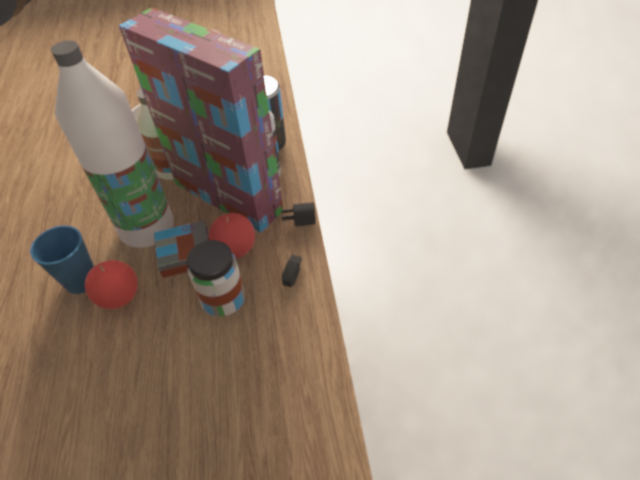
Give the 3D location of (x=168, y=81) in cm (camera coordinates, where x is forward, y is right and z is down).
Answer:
(68.5, -19.9, -20.8)

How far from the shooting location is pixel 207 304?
695mm

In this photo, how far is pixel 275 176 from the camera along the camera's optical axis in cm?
77.4

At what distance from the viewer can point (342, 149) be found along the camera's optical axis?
221.9 cm

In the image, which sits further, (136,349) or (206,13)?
(206,13)

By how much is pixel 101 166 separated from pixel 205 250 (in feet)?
0.57

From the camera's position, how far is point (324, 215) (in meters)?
1.99

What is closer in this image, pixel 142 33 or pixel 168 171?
pixel 142 33

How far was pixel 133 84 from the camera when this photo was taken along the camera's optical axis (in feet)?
3.56

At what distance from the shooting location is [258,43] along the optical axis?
45.92 inches

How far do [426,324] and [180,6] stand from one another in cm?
115.5

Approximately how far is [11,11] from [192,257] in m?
0.34

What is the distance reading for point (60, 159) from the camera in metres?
0.94

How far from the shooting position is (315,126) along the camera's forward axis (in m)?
2.32

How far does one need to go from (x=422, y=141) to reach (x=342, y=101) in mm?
449

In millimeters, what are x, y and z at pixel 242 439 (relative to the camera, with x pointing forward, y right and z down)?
(613, -91, 234)

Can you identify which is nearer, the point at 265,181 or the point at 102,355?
the point at 102,355
